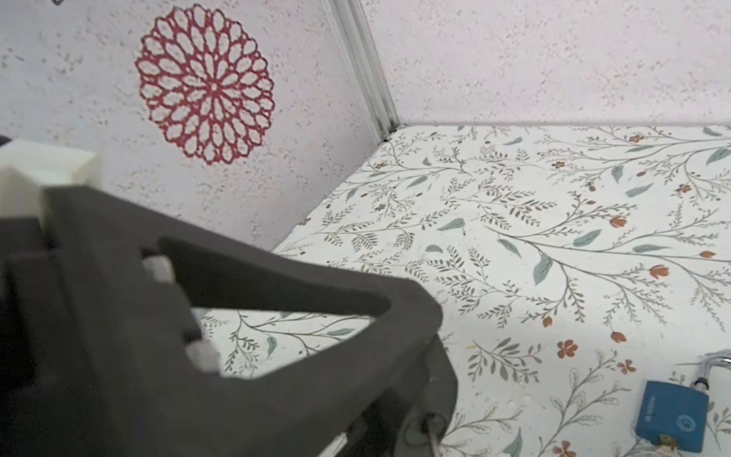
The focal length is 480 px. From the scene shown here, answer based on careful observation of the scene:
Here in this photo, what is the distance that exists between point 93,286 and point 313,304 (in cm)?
4.7

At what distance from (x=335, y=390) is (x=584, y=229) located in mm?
415

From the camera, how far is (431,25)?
70.0 cm

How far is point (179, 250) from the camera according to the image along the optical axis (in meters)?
0.10

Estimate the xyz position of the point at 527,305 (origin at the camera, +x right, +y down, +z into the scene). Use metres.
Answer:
(0.140, 0.062, 0.389)

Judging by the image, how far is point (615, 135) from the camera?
0.53 metres

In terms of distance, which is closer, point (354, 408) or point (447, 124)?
point (354, 408)

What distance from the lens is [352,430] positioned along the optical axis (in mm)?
131

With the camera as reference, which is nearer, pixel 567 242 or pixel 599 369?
pixel 599 369

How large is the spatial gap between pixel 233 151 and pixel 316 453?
62.7cm

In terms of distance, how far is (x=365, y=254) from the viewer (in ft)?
1.77

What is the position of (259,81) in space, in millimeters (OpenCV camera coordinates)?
(-131, -179, 691)

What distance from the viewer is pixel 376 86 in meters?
0.81

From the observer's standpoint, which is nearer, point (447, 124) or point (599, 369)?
point (599, 369)

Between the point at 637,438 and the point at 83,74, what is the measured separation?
1.937 feet

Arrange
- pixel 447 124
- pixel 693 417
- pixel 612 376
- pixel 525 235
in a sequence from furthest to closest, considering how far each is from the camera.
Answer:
pixel 447 124 > pixel 525 235 > pixel 612 376 > pixel 693 417

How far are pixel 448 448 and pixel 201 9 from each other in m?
0.55

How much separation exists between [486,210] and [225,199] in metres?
0.34

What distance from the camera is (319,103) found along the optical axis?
0.77 meters

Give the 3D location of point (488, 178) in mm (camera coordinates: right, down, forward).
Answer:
(151, -56, 566)

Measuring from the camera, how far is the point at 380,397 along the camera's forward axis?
128 millimetres

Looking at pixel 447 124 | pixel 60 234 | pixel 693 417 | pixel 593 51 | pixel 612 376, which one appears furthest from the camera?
pixel 447 124

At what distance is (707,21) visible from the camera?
0.47 metres
